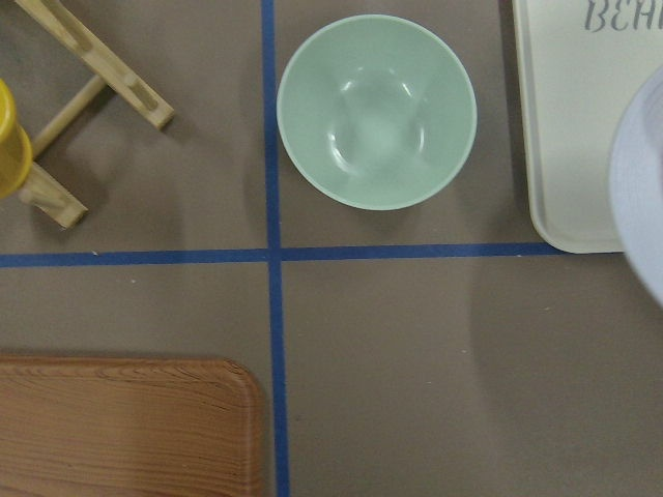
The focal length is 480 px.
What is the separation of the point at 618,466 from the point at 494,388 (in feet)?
0.36

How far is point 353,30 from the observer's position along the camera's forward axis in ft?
1.09

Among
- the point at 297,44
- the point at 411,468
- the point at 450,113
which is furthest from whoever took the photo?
the point at 297,44

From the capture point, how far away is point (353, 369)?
0.37 meters

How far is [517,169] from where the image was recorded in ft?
1.25

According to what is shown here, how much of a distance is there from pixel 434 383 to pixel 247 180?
214mm

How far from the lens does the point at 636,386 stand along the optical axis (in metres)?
0.37

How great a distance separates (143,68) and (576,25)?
0.35m

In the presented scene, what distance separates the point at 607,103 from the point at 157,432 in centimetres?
42.9

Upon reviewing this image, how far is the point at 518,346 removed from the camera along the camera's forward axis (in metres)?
0.37

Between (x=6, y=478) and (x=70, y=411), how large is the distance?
6.5 centimetres

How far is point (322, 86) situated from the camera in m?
0.35

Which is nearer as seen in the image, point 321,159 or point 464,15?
point 321,159

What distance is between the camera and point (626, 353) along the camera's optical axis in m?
0.37

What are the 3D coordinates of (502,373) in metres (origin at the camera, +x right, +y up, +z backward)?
(0.131, -0.094, -0.369)

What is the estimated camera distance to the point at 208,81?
382mm

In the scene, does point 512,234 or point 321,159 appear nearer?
point 321,159

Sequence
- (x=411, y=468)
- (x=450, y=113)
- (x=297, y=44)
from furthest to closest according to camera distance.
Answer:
(x=297, y=44) > (x=411, y=468) > (x=450, y=113)

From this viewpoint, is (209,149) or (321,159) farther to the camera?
(209,149)

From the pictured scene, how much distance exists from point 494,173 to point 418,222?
7.3cm

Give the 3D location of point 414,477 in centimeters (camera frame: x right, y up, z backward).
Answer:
(6.3, -17.1, -36.2)

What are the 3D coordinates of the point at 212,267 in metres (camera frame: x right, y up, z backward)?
(-0.092, -0.013, -0.372)

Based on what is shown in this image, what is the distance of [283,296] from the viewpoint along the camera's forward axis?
1.218ft
